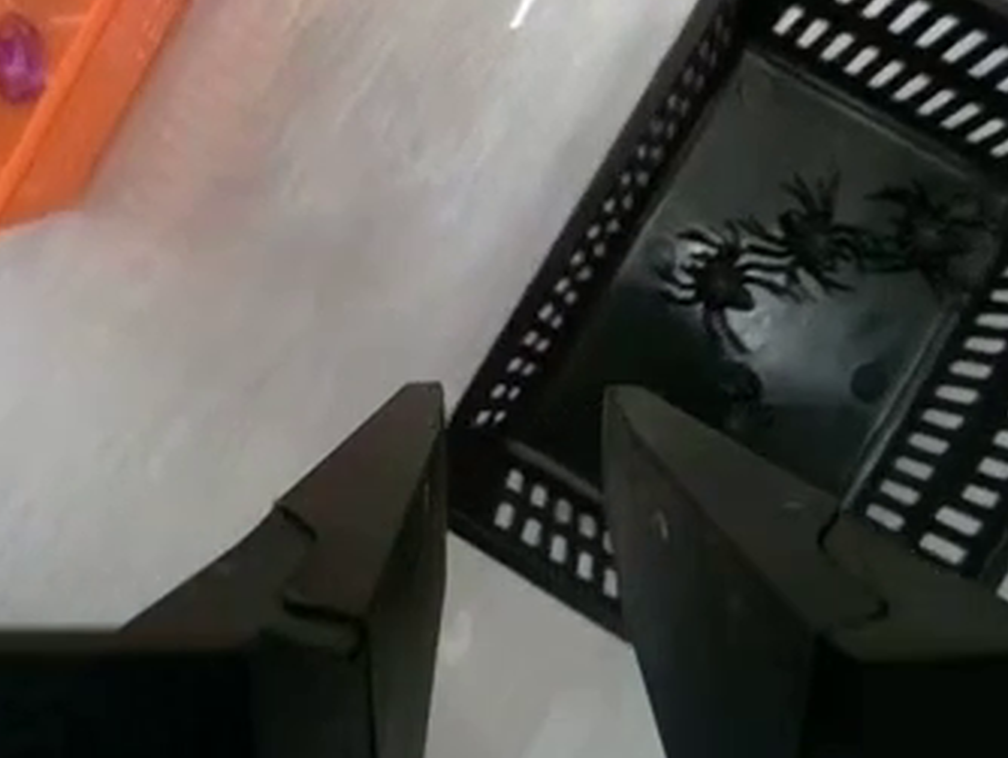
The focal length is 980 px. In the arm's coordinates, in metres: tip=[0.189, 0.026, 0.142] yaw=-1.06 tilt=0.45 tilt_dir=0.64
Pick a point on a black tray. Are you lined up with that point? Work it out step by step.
Black tray: at (852, 279)
Where the gripper would land: (515, 391)
Offset right in the image ≈ 0.086 m
Offset up in the image ≈ 0.027 m
Image right, in the arm's axes = (cos(yaw), sin(yaw)) = (cos(-1.06), sin(-1.06)) = (0.489, -0.872)
Image up, in the arm's axes = (-sin(yaw), cos(yaw)) = (0.872, 0.489)
Move = offset right * image right + offset up * image up = 0.086 * (0.489, -0.872) + 0.027 * (0.872, 0.489) = (0.066, -0.062) m
New position = tip + move = (0.189, 0.026) + (0.066, -0.062) = (0.255, -0.036) m
Distance to move = sqrt(0.066^2 + (-0.062)^2) = 0.091 m
Lined up (within 0.02 m)? 0.091 >= 0.02, so no
